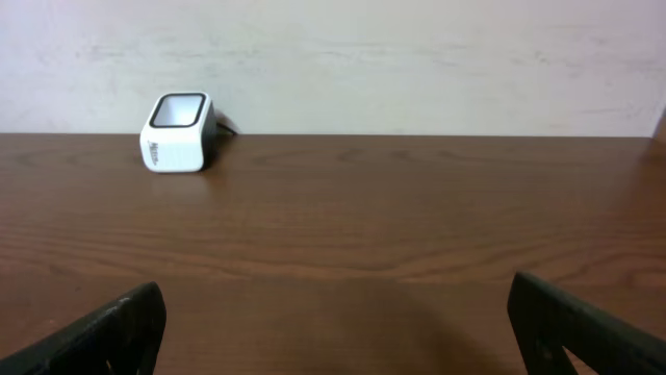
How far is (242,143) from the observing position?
1.909 ft

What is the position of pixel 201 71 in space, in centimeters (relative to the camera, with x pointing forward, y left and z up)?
(56.0, 21.4, 19.1)

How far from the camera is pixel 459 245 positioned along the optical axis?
0.35 m

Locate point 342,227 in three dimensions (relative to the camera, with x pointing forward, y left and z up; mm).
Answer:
(379, -14, -46)

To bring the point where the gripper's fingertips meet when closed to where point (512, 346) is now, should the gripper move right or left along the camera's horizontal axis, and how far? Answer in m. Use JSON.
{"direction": "right", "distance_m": 0.138}

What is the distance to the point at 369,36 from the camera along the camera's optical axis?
52.2 cm

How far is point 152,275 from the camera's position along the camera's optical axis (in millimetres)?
322

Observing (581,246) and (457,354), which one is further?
(581,246)

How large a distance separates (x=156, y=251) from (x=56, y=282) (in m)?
0.09

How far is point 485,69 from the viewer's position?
538 mm

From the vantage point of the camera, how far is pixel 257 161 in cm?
52.0

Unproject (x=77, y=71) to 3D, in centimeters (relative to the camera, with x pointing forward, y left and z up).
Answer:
(57.0, 43.0, 19.6)

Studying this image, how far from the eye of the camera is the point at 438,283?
306 millimetres

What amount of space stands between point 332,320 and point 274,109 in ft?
1.34

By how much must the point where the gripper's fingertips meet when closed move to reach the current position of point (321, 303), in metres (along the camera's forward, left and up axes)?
(0.196, 0.007, -0.066)

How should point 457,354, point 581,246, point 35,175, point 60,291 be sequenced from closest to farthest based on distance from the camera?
point 457,354 < point 60,291 < point 581,246 < point 35,175

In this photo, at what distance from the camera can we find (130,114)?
0.60m

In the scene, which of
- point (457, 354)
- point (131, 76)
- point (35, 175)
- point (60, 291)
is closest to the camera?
point (457, 354)

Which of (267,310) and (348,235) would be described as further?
(348,235)

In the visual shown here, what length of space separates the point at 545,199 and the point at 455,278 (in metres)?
0.20

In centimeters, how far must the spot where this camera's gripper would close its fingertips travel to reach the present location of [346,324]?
19.4

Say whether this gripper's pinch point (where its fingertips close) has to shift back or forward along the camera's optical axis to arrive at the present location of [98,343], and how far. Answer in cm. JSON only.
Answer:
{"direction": "back", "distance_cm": 2.7}

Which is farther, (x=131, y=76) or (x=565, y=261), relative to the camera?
(x=131, y=76)

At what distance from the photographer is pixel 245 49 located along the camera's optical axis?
1.771 ft

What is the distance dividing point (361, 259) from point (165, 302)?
18.3 centimetres

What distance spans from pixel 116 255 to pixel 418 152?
42.9 centimetres

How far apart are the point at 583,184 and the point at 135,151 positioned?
2.217ft
